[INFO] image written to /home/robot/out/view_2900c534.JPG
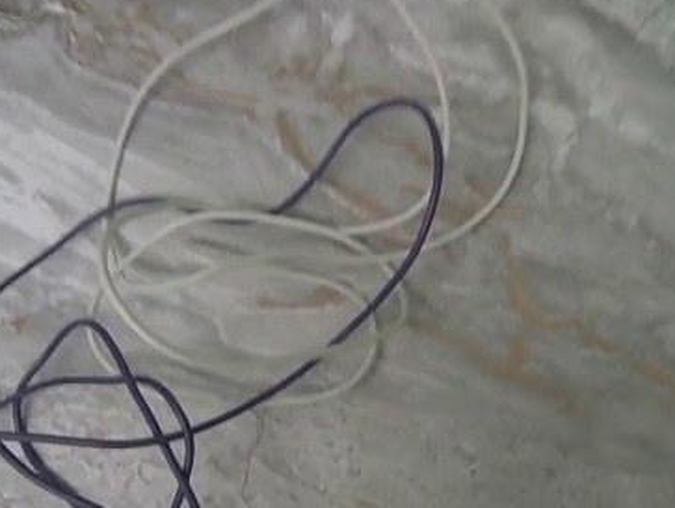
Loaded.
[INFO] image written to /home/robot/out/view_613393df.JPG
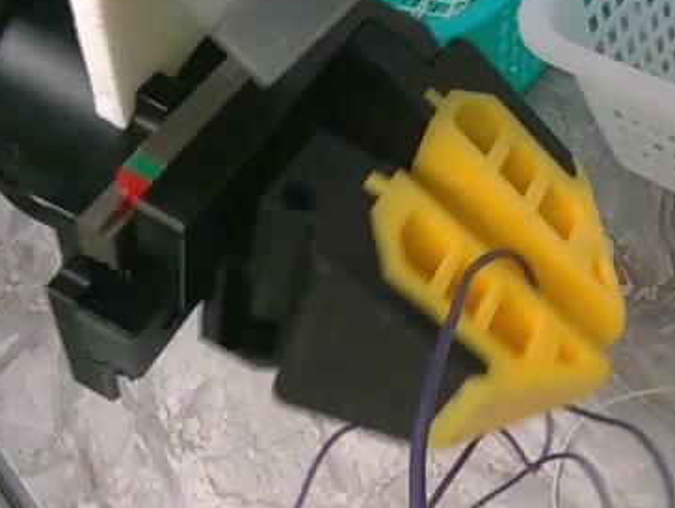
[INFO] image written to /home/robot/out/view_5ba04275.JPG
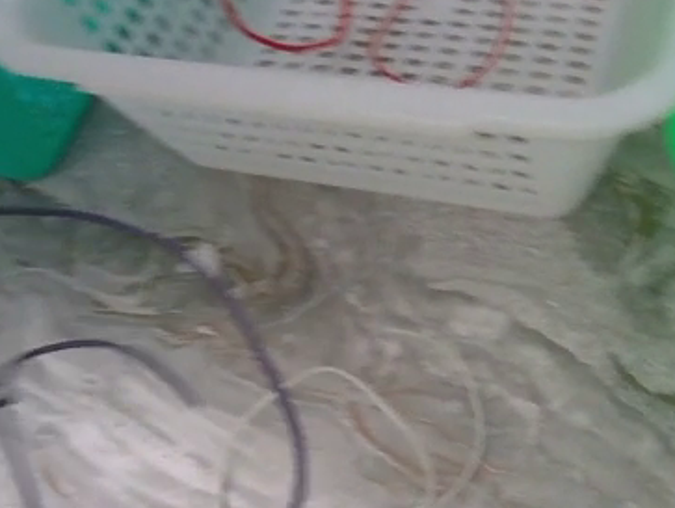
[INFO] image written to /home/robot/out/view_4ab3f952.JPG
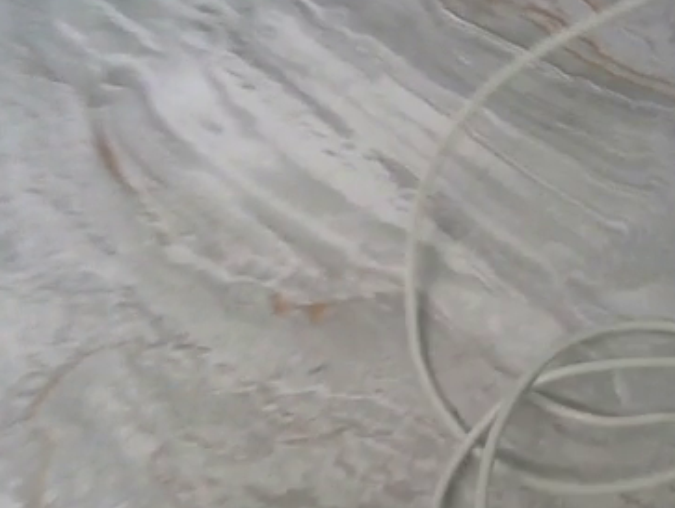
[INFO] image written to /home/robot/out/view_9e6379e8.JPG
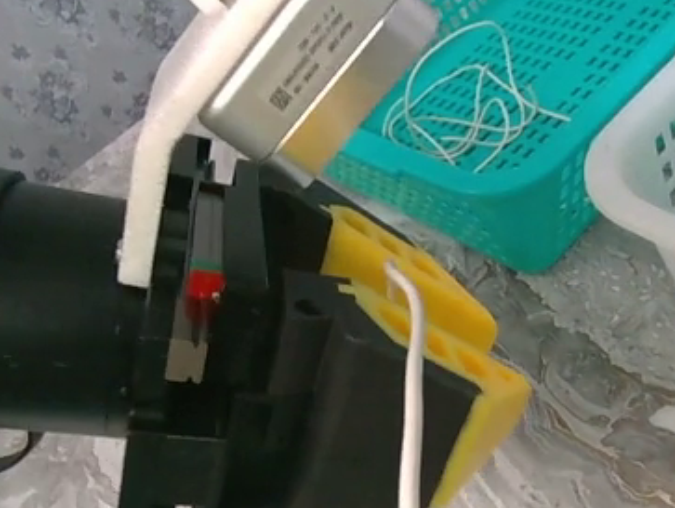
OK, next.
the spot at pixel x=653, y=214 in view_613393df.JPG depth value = 36 cm
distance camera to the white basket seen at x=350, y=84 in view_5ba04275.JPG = 23 cm
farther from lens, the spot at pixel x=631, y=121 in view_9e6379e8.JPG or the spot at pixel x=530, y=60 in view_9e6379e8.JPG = the spot at pixel x=530, y=60 in view_9e6379e8.JPG
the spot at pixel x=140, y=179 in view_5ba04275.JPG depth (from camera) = 38 cm
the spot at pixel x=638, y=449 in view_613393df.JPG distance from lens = 30 cm
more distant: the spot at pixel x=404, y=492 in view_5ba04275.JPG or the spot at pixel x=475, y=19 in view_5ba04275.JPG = the spot at pixel x=475, y=19 in view_5ba04275.JPG
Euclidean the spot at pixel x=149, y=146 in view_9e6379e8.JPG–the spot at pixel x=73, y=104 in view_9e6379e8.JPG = 61 cm
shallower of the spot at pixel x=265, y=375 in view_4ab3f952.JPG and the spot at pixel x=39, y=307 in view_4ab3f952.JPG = the spot at pixel x=265, y=375 in view_4ab3f952.JPG
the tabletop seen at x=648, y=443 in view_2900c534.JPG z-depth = 15 cm
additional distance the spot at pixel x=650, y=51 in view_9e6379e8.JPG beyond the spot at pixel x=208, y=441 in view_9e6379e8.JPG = 17 cm
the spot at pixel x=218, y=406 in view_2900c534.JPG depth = 18 cm
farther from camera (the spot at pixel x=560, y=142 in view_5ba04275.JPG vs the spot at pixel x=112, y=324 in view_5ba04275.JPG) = the spot at pixel x=112, y=324 in view_5ba04275.JPG
